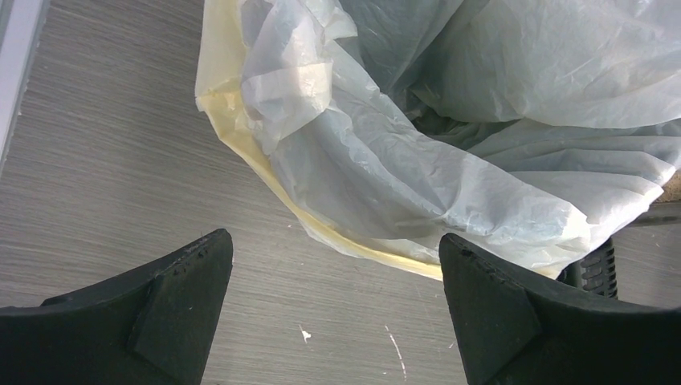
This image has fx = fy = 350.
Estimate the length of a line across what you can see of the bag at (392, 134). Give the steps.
Real span ≈ 23.2 cm
Opposite edges: (200, 47), (611, 233)
Span in the image = sqrt((611 - 200)^2 + (233 - 47)^2) = 451 px
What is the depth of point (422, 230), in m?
0.139
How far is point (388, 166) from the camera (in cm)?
14.1
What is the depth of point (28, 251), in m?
0.325
